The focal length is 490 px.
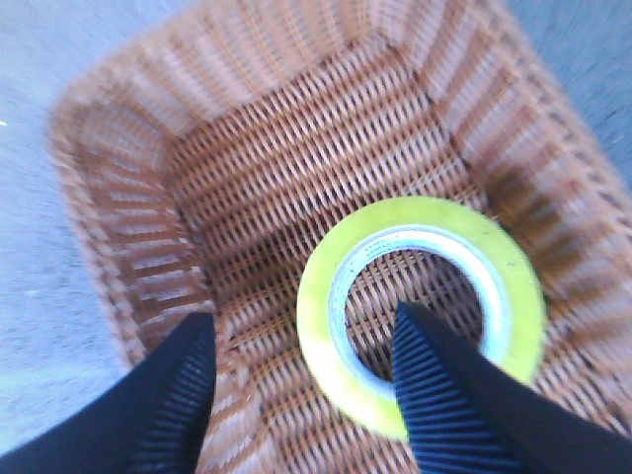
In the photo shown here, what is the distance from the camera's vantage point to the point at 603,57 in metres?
0.293

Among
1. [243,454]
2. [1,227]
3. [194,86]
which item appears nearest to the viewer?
[243,454]

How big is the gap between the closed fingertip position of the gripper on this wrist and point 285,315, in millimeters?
178

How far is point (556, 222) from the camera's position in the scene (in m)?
0.238

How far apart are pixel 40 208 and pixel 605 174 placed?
348 millimetres

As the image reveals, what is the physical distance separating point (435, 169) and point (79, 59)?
27.0 cm

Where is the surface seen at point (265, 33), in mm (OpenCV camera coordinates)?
(-29, -105, 279)

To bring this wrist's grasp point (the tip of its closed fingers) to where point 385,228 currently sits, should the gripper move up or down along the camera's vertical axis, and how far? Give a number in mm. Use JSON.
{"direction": "up", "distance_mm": 28}

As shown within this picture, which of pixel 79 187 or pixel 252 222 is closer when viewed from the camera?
pixel 79 187

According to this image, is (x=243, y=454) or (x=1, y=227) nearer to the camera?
(x=243, y=454)

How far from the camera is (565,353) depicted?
26.0cm

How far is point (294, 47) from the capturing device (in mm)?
294

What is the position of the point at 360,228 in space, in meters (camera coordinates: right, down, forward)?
(0.022, 0.005, 0.242)

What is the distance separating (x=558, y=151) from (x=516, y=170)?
0.086 ft

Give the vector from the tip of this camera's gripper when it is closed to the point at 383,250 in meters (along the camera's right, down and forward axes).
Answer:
(0.034, -0.017, 0.129)

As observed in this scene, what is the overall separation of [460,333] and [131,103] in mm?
231

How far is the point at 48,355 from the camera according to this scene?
326mm

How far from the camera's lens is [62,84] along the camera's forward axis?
1.184 ft

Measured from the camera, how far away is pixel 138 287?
26.2cm

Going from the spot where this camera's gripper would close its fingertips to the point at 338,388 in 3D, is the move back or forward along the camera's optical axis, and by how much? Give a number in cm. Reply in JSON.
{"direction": "forward", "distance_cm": 11.4}

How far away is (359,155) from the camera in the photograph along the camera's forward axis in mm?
298

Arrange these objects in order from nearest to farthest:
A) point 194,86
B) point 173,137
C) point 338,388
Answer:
point 338,388 → point 194,86 → point 173,137

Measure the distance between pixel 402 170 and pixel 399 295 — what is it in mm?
74

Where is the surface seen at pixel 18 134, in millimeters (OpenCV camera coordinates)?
(-219, -61, 361)

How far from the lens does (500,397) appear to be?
0.242ft

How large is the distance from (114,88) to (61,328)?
0.541 ft

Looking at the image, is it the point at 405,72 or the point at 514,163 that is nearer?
the point at 514,163
